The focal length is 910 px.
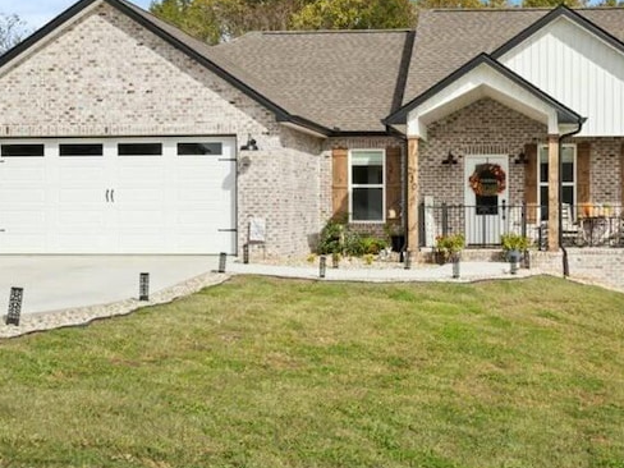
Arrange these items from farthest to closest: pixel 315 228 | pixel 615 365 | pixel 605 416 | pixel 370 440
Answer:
pixel 315 228 > pixel 615 365 > pixel 605 416 > pixel 370 440

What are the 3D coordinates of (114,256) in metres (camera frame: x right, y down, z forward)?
(-4.24, 0.48, 20.47)

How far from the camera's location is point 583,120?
1917 cm

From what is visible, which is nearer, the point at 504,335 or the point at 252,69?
the point at 504,335

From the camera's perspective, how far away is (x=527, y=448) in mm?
7502

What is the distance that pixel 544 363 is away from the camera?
10.7 m

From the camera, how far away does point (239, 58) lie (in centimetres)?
2653

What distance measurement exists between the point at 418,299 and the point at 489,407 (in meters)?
5.24

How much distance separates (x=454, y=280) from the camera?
1602cm

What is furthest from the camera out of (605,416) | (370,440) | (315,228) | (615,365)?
(315,228)

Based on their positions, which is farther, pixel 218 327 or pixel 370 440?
pixel 218 327

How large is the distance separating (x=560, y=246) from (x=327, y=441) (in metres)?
14.0

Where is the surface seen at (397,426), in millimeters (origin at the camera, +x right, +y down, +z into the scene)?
(739, 1659, 7809)

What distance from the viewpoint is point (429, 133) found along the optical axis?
72.4 ft

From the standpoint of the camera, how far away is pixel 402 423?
7.89 meters

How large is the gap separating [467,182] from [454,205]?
2.12 feet

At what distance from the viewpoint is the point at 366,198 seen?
22.7m

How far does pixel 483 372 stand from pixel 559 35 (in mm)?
13330

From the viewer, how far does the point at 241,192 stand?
20295 millimetres

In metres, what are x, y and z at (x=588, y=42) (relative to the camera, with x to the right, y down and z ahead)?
(6.54, -4.54, 20.76)

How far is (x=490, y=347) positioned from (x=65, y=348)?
4.93 m

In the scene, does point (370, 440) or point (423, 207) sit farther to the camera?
point (423, 207)

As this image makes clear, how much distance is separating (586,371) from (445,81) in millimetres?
10280
